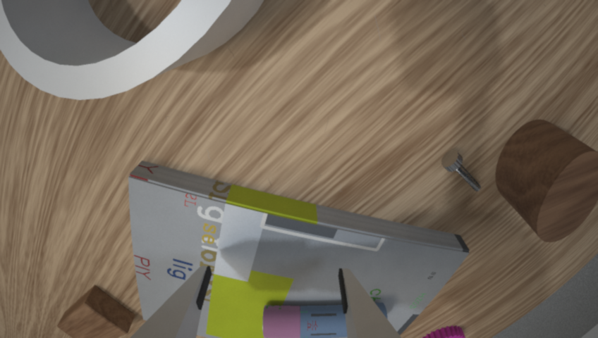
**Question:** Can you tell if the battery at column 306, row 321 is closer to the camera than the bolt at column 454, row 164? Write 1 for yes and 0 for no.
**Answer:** 0

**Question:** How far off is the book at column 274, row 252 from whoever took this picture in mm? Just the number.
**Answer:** 133

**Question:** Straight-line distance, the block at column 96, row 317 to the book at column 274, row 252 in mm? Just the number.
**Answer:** 153

